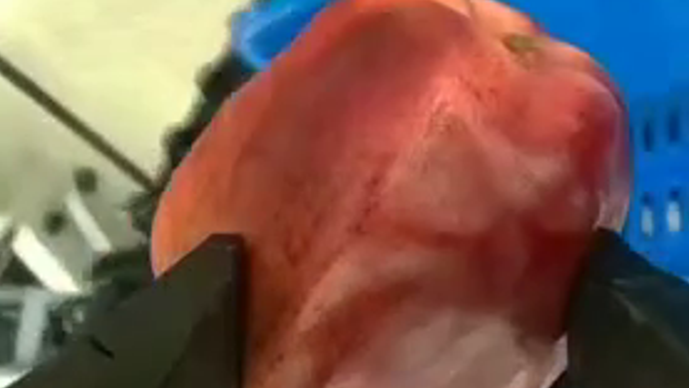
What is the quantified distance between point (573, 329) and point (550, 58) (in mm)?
35

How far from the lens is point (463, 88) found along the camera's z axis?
95 millimetres

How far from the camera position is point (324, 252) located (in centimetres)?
9.4

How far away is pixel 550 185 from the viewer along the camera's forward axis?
9.8 cm

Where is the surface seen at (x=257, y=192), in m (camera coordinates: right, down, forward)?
(-0.011, 0.000, 0.104)

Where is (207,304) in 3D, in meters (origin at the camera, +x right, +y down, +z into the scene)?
(-0.014, 0.011, 0.082)

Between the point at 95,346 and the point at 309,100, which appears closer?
the point at 95,346

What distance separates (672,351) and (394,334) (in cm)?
3.2

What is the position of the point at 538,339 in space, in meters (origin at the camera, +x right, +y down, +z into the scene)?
(0.025, 0.018, 0.104)

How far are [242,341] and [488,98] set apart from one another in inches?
1.62

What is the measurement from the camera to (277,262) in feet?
0.321

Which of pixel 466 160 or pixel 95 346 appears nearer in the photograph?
pixel 95 346

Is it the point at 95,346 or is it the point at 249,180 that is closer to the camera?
the point at 95,346

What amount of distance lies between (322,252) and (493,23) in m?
0.038

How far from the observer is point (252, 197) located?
0.342 feet

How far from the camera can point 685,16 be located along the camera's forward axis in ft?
0.700

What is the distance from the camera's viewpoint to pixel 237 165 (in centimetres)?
10.8

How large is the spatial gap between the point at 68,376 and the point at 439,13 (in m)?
0.062

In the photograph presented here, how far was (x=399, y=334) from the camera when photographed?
0.318ft

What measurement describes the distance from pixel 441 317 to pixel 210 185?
0.037m

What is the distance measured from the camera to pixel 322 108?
0.333 feet
